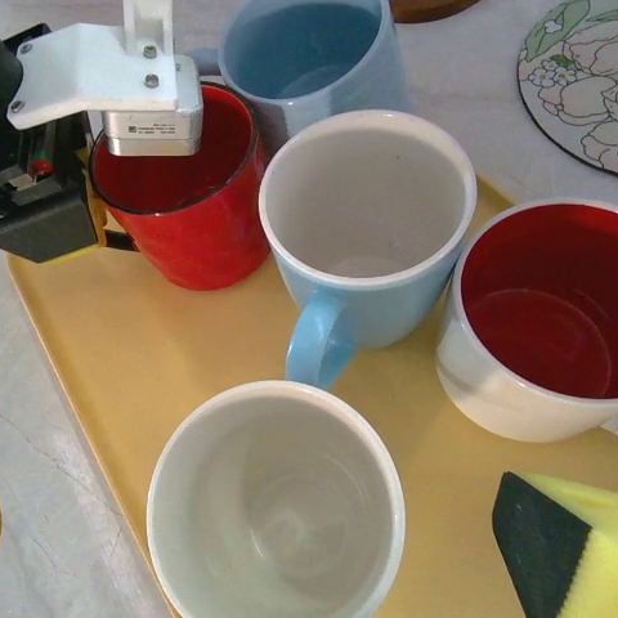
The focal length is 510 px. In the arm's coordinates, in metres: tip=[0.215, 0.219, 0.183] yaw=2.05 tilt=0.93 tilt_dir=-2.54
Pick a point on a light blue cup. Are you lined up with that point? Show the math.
Light blue cup: at (368, 193)
Spot straight below the gripper: (306, 538)
Gap right in the image ≈ 0.045 m
Gap up in the image ≈ 0.152 m
Image right, in the arm's axes = (cos(yaw), sin(yaw)) = (cos(2.05), sin(2.05)) = (-0.461, 0.887)
Image up, in the arm's axes = (-sin(yaw), cos(yaw)) = (-0.887, -0.461)
Move = gap right × image right + gap up × image up = 0.045 × (-0.461, 0.887) + 0.152 × (-0.887, -0.461) = (-0.156, -0.030) m
New position = tip + move = (0.215, 0.219) + (-0.156, -0.030) = (0.059, 0.189) m
Length of the move = √((-0.156)² + (-0.030)²) = 0.159 m
Lined up (within 0.02 m)? 0.159 ≥ 0.02, so no
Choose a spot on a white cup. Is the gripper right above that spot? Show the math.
White cup: at (277, 502)
Spot straight below the gripper: (306, 538)
Gap right in the image ≈ -0.013 m
Gap up in the image ≈ 0.016 m
Image right, in the arm's axes = (cos(yaw), sin(yaw)) = (cos(2.05), sin(2.05)) = (-0.461, 0.887)
Image up, in the arm's axes = (-sin(yaw), cos(yaw)) = (-0.887, -0.461)
Move = gap right × image right + gap up × image up = -0.013 × (-0.461, 0.887) + 0.016 × (-0.887, -0.461) = (-0.008, -0.019) m
New position = tip + move = (0.215, 0.219) + (-0.008, -0.019) = (0.207, 0.200) m
Length of the move = √((-0.008)² + (-0.019)²) = 0.021 m
Lined up (within 0.02 m)? 0.021 ≥ 0.02, so no
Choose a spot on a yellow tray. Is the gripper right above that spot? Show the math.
Yellow tray: at (139, 348)
Spot straight below the gripper: (306, 538)
Gap right in the image ≈ -0.093 m
Gap up in the image ≈ 0.107 m
Image right, in the arm's axes = (cos(yaw), sin(yaw)) = (cos(2.05), sin(2.05)) = (-0.461, 0.887)
Image up, in the arm's axes = (-sin(yaw), cos(yaw)) = (-0.887, -0.461)
Move = gap right × image right + gap up × image up = -0.093 × (-0.461, 0.887) + 0.107 × (-0.887, -0.461) = (-0.052, -0.132) m
New position = tip + move = (0.215, 0.219) + (-0.052, -0.132) = (0.163, 0.087) m
Length of the move = √((-0.052)² + (-0.132)²) = 0.142 m
Lined up (within 0.02 m)? 0.142 ≥ 0.02, so no
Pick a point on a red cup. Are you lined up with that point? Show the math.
Red cup: at (186, 209)
Spot straight below the gripper: (306, 538)
Gap right in the image ≈ -0.040 m
Gap up in the image ≈ 0.136 m
Image right, in the arm's axes = (cos(yaw), sin(yaw)) = (cos(2.05), sin(2.05)) = (-0.461, 0.887)
Image up, in the arm's axes = (-sin(yaw), cos(yaw)) = (-0.887, -0.461)
Move = gap right × image right + gap up × image up = -0.040 × (-0.461, 0.887) + 0.136 × (-0.887, -0.461) = (-0.102, -0.098) m
New position = tip + move = (0.215, 0.219) + (-0.102, -0.098) = (0.113, 0.121) m
Length of the move = √((-0.102)² + (-0.098)²) = 0.141 m
Lined up (within 0.02 m)? 0.141 ≥ 0.02, so no
